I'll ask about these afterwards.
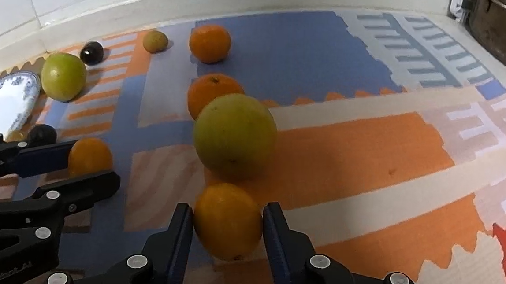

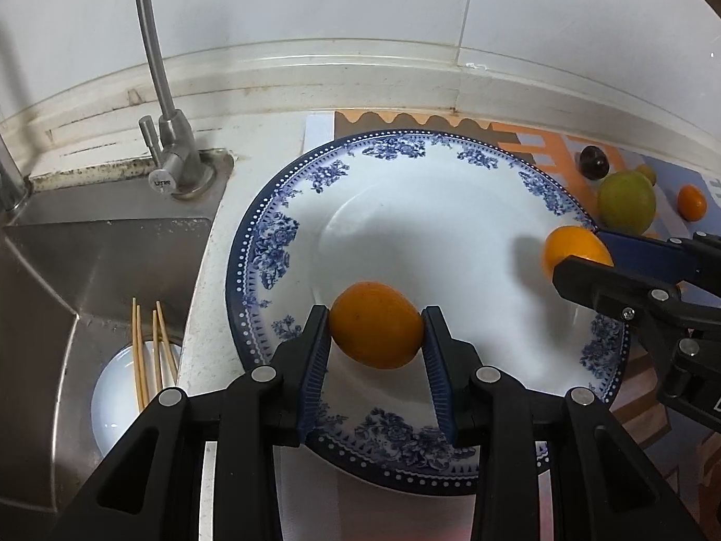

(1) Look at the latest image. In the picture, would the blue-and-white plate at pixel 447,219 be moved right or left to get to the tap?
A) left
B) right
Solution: A) left
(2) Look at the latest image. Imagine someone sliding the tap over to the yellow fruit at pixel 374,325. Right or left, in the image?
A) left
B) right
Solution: B) right
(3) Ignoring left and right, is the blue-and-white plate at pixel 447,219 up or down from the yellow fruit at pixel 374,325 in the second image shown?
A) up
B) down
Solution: A) up
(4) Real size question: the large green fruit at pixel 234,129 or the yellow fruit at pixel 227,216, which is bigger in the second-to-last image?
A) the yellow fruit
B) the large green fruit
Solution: B) the large green fruit
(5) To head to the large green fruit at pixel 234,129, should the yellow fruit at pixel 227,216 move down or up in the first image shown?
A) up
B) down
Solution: A) up
